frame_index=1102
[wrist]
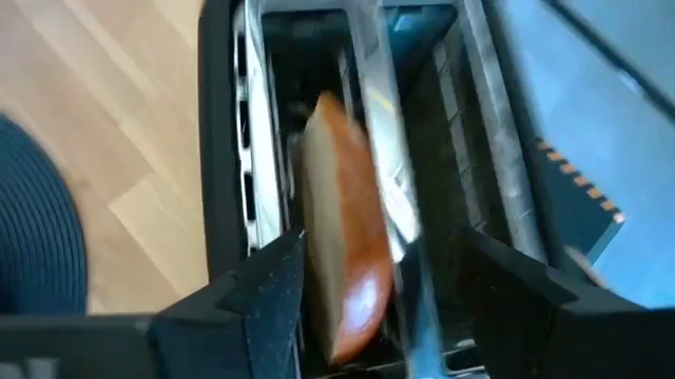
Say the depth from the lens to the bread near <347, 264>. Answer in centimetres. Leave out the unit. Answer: 11.5
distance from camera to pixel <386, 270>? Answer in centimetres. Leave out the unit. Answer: 11.7
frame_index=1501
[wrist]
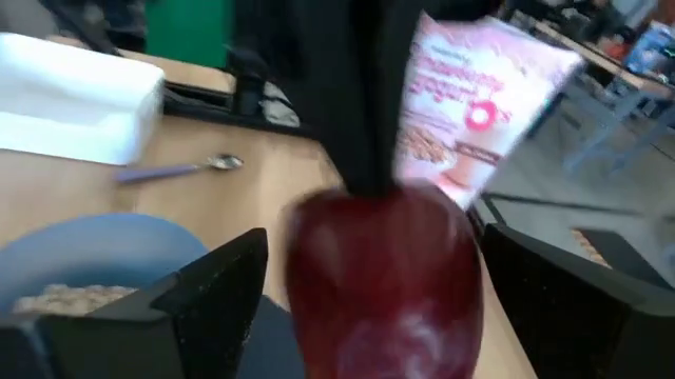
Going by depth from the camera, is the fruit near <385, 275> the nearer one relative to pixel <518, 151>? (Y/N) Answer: Y
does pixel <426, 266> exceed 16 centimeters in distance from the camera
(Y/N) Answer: N
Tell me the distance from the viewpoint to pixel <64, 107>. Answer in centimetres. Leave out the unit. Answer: 47.0
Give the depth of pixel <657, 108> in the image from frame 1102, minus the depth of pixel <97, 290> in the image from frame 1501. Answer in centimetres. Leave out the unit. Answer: 105.5
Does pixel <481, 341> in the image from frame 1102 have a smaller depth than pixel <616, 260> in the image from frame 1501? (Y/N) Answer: Y
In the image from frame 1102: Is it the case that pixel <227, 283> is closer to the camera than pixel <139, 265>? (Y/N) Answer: Y
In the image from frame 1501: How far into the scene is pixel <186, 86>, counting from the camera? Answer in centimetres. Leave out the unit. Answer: 58.7
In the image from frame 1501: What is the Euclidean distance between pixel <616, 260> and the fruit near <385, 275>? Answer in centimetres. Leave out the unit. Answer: 287.1
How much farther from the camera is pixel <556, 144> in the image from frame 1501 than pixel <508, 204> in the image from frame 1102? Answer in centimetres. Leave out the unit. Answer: 328.3
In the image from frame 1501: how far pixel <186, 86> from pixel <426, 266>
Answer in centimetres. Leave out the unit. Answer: 60.4
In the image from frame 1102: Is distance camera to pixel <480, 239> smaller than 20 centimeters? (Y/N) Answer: Y
